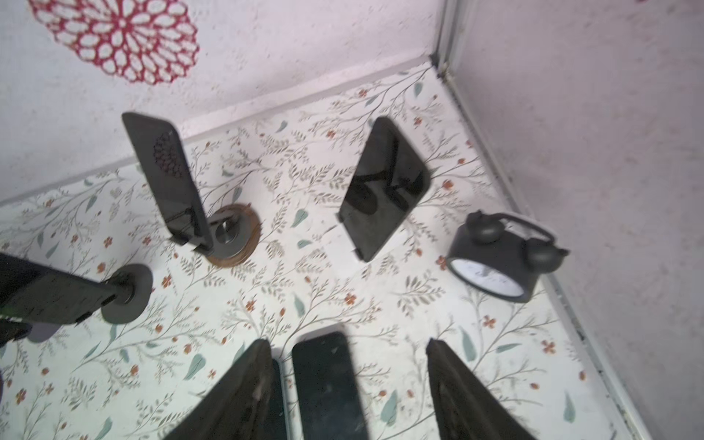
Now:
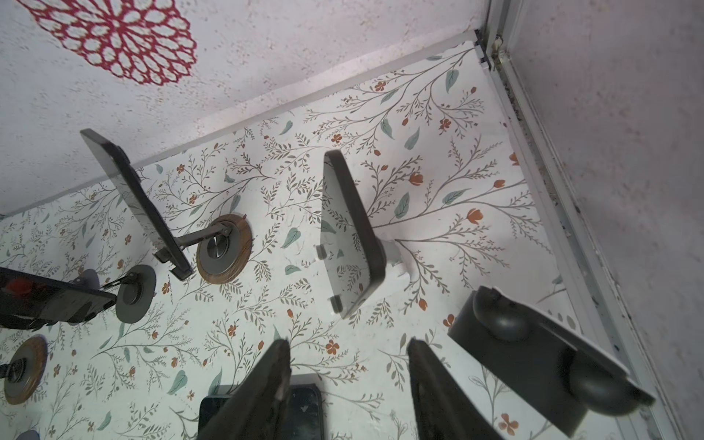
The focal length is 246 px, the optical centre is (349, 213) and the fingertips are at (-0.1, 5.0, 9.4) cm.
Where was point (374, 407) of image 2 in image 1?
[392, 336]
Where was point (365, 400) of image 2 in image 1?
[384, 333]
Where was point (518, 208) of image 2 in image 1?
[476, 176]
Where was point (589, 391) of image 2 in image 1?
[537, 260]
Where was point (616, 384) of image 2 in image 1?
[551, 249]
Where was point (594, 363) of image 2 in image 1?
[538, 240]
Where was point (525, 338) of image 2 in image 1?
[499, 238]
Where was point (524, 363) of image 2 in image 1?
[501, 254]
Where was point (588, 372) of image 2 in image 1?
[536, 249]
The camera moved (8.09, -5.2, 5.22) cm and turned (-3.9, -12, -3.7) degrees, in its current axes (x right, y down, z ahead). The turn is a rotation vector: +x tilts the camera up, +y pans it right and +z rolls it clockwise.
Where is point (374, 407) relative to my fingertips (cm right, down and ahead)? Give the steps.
Match in image 1: (392, 336)
Lens distortion: small
With the camera's turn undone = (392, 336) rotated by (3.9, 12, 3.7) degrees = (438, 326)
Disparity in y = 326 − 407 = -81 px
Pixels from centre = 326 − 213 = 113 px
Depth = (focal length × move down − pixels from centre × move ahead) / disparity = (246 × (-5.2) − 113 × 5.22) / (-81) = (-1279.2 − 589.86) / (-81) = -1869.06 / (-81) = 23.1 cm
Right of the camera ≈ 2.4 cm
Down from the camera ≈ 17.1 cm
From the fingertips = (right, down, depth) − fingertips = (2.4, 17.1, 23.1) − (-0.1, 5.0, 9.4) = (2.5, 12.1, 13.7) cm
Between the fingers? no
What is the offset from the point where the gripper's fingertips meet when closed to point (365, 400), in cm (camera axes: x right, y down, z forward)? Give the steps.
Match in image 1: (384, 333)
Lens distortion: small
With the camera's turn undone = (384, 333) rotated by (3.9, 12, 3.7) degrees = (429, 322)
Disparity in y = 322 − 400 = -78 px
Pixels from centre = 322 − 213 = 109 px
Depth = (focal length × move down − pixels from centre × move ahead) / disparity = (246 × (-5.2) − 109 × 5.22) / (-78) = (-1279.2 − 568.98) / (-78) = -1848.18 / (-78) = 23.7 cm
Right of the camera ≈ 1.5 cm
Down from the camera ≈ 16.9 cm
From the fingertips = (right, down, depth) − fingertips = (1.5, 16.9, 23.7) − (-0.1, 5.0, 9.4) = (1.6, 11.9, 14.3) cm
Between the fingers? no
